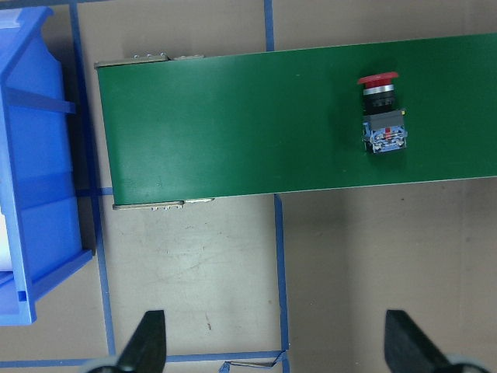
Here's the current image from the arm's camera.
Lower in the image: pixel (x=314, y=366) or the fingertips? pixel (x=314, y=366)
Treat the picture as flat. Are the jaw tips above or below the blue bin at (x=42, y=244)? below
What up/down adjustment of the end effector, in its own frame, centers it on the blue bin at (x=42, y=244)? down 1.1 inches
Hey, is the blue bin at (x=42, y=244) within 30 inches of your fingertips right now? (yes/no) yes
